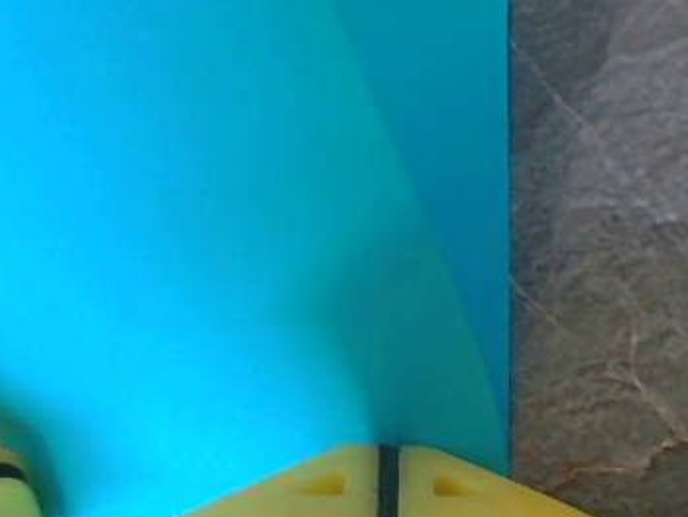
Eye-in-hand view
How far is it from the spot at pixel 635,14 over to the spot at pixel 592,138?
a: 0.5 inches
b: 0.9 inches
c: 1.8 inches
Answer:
a
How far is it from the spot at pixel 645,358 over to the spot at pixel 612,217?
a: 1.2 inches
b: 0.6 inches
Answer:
b
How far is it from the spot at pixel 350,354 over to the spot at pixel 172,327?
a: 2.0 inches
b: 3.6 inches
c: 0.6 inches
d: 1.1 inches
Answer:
d
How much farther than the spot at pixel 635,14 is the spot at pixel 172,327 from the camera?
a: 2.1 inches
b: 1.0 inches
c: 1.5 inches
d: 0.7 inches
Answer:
c
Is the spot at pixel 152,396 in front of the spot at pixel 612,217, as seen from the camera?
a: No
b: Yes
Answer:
a
